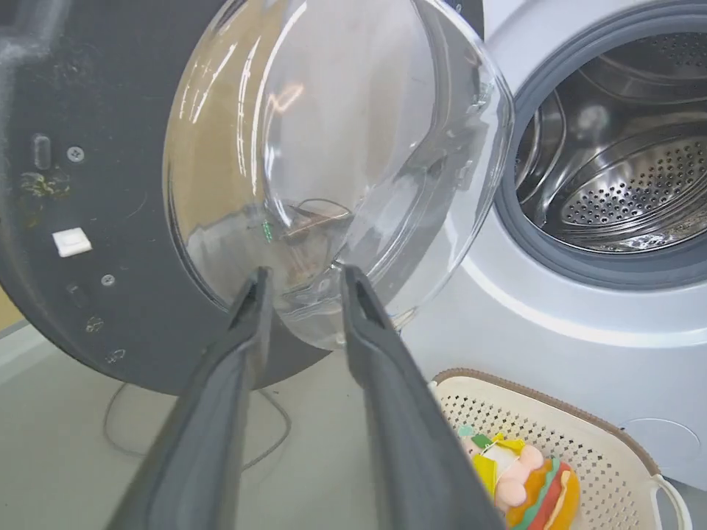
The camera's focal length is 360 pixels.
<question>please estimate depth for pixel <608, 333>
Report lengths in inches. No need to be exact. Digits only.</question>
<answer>21</answer>
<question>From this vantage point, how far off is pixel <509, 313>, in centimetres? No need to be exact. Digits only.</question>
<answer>57</answer>
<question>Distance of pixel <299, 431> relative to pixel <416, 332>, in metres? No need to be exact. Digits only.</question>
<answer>0.27</answer>
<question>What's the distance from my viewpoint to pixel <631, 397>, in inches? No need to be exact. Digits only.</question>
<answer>22</answer>
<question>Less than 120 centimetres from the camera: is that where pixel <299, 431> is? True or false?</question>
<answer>true</answer>
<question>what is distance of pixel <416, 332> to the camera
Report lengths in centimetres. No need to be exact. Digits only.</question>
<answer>65</answer>
